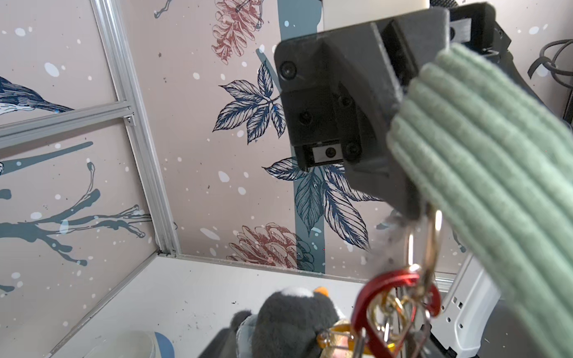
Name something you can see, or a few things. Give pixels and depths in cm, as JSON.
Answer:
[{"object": "bag", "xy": [534, 221], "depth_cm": 4.3}]

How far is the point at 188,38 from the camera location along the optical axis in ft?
2.272

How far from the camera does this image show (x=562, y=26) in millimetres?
450

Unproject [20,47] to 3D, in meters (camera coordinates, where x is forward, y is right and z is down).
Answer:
(0.601, -0.493, -0.231)

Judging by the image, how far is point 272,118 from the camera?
70.1 centimetres

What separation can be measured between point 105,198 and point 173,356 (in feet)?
1.427

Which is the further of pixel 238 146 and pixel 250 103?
pixel 238 146

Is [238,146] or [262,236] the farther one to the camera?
[262,236]

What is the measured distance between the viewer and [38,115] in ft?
2.099

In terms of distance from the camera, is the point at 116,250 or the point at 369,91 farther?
the point at 116,250

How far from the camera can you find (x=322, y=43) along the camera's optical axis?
0.388 feet

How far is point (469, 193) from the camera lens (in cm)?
4.8

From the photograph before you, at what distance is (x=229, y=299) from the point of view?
0.720m

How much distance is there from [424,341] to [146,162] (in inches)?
35.00

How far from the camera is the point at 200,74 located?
0.716m

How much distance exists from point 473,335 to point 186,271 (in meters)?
0.717

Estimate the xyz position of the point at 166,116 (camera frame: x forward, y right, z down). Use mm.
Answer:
(796, -312, -154)

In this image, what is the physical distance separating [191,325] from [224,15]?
0.654 metres
